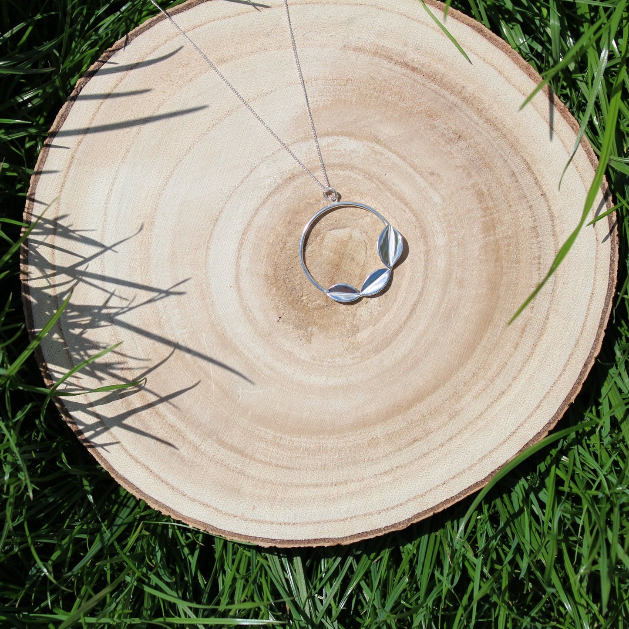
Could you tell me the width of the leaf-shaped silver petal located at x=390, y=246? 8 mm
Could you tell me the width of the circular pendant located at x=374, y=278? 35 mm
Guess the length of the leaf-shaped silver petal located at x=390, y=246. 15 mm
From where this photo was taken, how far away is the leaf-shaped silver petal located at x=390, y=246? 296 mm
